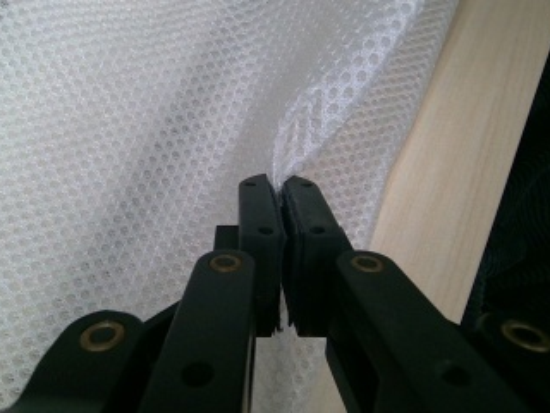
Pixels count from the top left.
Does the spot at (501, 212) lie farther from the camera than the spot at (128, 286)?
Yes
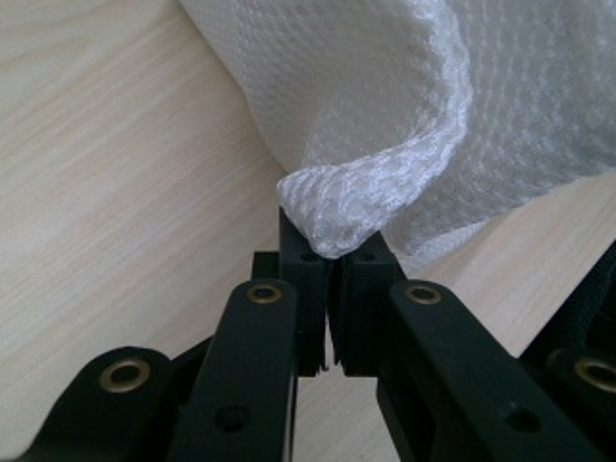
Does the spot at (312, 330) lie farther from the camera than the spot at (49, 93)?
No
